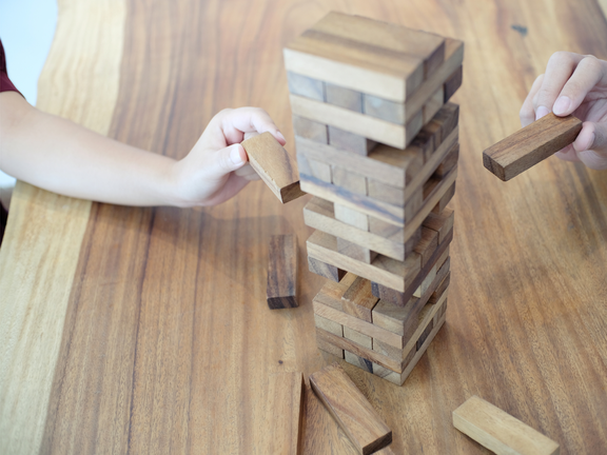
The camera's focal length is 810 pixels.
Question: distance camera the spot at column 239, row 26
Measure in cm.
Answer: 74.8 cm

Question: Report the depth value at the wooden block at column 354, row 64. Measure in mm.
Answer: 376 mm

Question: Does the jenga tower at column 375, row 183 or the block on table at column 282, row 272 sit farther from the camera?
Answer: The block on table

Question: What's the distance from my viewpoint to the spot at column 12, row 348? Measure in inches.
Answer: 20.8 in

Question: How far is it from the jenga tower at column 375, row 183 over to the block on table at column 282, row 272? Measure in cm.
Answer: 15.7 cm

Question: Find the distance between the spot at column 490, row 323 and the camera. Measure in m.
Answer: 0.520 m

